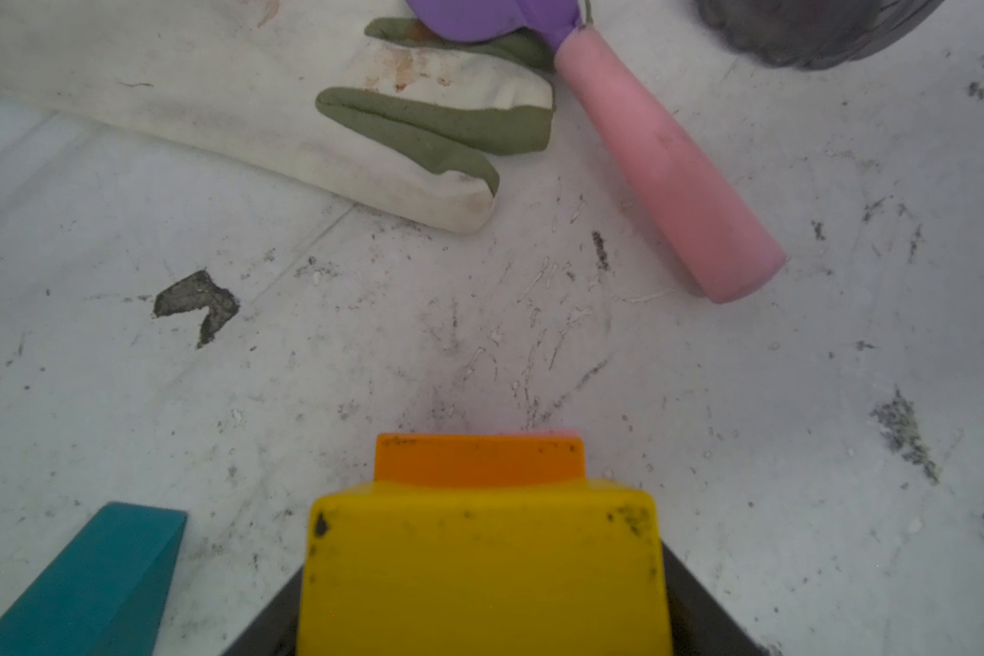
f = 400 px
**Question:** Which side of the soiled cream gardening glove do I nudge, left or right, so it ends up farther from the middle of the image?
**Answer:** Right.

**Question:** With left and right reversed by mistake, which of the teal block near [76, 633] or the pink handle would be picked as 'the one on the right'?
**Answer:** The teal block.

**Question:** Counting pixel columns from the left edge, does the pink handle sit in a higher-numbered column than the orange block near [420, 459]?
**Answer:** Yes.

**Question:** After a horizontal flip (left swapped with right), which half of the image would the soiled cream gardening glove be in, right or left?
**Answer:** Right.

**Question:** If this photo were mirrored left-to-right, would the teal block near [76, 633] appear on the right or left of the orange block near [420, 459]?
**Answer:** Right.

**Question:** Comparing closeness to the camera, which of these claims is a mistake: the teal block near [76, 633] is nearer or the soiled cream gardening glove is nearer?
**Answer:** The soiled cream gardening glove is nearer.

